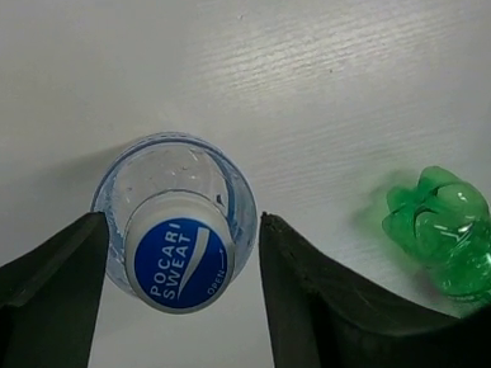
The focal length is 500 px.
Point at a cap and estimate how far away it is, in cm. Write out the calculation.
Location: (180, 253)
Endpoints: (179, 192), (179, 312)
Size in the image = 312 - 192 = 120 px
Real size: about 3.0 cm
Distance = focal length * real size / size in the image = 500 * 3.0 / 120 = 12.5 cm
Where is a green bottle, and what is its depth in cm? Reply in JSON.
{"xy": [440, 221], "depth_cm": 29.9}
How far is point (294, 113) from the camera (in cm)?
33.9
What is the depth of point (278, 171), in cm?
34.1
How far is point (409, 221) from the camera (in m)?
0.31
